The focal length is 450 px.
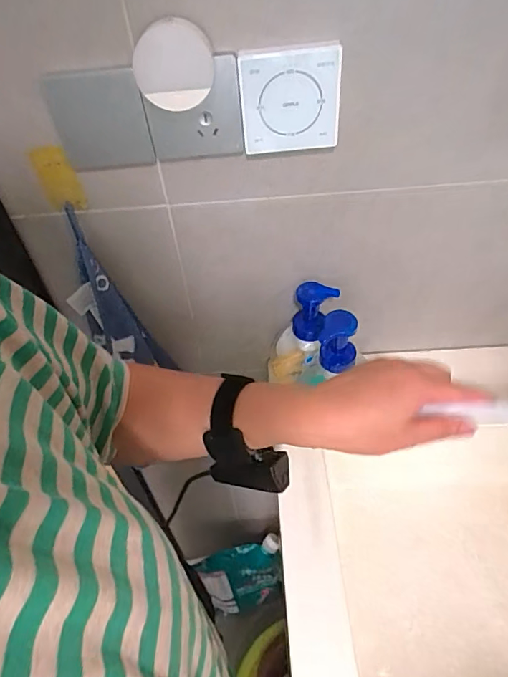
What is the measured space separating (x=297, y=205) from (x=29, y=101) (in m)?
0.28

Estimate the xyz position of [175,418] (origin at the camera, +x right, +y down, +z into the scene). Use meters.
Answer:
(-0.069, 0.068, 0.394)

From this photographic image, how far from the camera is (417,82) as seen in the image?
0.41 meters

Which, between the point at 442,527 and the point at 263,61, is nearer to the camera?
the point at 263,61

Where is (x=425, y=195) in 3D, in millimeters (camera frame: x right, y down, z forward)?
(185, -156, 482)

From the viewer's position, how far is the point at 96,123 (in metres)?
0.40

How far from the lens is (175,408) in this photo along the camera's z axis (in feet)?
1.30

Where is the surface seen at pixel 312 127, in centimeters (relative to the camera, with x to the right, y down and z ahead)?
(5.3, -19.5, 40.1)

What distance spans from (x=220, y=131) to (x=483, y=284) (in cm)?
39.2

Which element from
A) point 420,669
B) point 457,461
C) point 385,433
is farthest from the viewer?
point 457,461

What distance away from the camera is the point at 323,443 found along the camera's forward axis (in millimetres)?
363

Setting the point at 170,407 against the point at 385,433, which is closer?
the point at 385,433

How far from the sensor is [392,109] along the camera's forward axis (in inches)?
16.62

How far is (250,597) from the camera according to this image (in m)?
1.22

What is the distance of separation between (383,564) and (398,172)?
0.50 m

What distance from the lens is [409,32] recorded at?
0.37 meters

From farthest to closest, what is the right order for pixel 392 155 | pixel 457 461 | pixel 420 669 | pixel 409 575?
1. pixel 457 461
2. pixel 409 575
3. pixel 420 669
4. pixel 392 155

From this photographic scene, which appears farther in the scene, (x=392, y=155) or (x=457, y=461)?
(x=457, y=461)

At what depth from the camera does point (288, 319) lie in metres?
0.61

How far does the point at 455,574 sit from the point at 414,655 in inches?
4.42

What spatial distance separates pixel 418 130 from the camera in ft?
1.43

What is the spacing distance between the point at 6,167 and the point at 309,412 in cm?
38.3

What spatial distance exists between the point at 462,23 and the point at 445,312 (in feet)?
1.14
